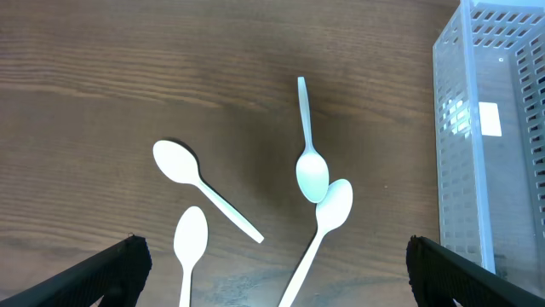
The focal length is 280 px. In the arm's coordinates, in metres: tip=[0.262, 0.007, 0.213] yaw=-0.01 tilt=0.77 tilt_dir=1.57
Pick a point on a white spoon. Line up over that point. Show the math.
White spoon: pixel (311, 169)
Where the gripper would land: (275, 247)
Error right in the image ≈ 0.041 m
Error up in the image ≈ 0.085 m
Image right, in the arm's axes = (cos(yaw), sin(yaw)) = (cos(-0.01), sin(-0.01)) = (1.000, -0.010)
Image up, in the arm's axes = (-sin(yaw), cos(yaw)) = (0.010, 1.000)
Move = error right × image right + error up × image up = 0.041 × (1.000, -0.010) + 0.085 × (0.010, 1.000) = (0.042, 0.085) m
Target = tip + move = (0.262, 0.007) + (0.042, 0.085) = (0.304, 0.092) m
Distance to move = √(0.042² + 0.085²) = 0.095 m
Lined up to begin with (within 0.02 m)? 0.095 ≥ 0.02, so no
